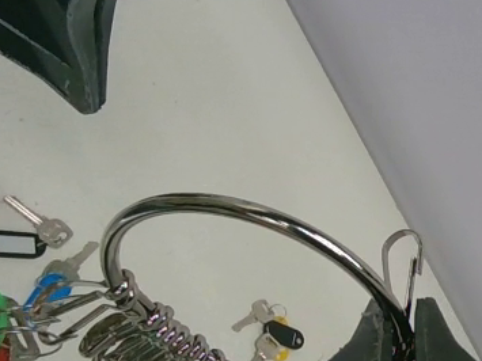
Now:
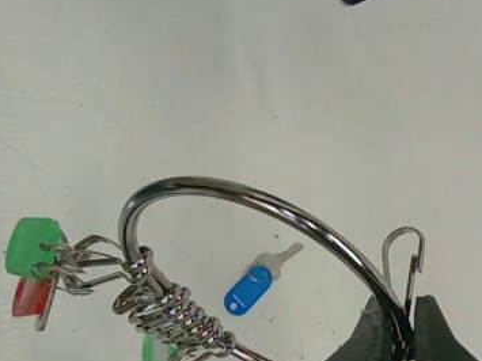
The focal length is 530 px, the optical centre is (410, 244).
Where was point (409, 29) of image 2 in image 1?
[157, 3]
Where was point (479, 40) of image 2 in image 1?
[240, 2]
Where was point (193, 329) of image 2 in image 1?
moved
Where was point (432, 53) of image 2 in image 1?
[191, 24]
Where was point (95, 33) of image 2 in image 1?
out of view
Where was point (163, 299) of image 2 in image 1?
moved
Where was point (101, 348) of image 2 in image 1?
out of view
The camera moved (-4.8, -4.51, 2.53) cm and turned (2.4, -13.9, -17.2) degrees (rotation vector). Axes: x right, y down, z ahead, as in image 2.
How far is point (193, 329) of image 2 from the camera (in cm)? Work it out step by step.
Match in image 1: it moved, so can't triangulate
Depth ≈ 17.8 cm
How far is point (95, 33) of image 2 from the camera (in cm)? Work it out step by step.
Match in image 1: out of view, so can't triangulate
Depth ≈ 38.6 cm
